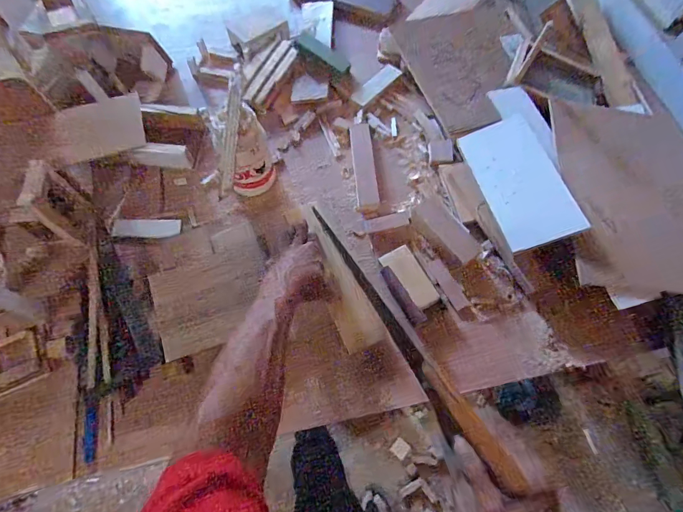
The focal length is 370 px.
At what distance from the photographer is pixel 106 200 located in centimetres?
63.0

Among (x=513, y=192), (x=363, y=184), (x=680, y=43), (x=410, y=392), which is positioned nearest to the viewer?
(x=410, y=392)

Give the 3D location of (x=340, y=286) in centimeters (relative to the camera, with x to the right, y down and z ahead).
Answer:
(-0.1, 4.4, 54.9)

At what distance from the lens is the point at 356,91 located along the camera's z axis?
726 mm

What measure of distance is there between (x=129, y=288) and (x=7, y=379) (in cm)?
18.9

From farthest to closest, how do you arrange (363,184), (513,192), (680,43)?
(680,43), (363,184), (513,192)

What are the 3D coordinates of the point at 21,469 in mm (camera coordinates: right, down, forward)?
(-414, 277, 485)

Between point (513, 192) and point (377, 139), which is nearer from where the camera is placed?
point (513, 192)

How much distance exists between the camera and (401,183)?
2.168ft

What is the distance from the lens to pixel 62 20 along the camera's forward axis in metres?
0.66

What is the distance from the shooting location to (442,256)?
0.59 m

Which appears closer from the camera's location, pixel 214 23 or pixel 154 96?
pixel 154 96

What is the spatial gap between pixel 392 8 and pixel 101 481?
3.419ft

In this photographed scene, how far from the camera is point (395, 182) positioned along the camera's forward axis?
0.66 meters

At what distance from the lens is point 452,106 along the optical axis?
0.70m

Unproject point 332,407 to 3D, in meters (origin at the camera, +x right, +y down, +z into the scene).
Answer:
(-0.012, 0.205, 0.508)

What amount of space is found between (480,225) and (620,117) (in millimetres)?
369

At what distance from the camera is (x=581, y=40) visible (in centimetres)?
78.6

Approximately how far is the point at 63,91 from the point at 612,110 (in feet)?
3.15

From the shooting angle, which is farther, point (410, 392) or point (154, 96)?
point (154, 96)

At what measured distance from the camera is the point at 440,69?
0.74m

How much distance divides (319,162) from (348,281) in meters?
0.25

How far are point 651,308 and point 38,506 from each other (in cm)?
80.7
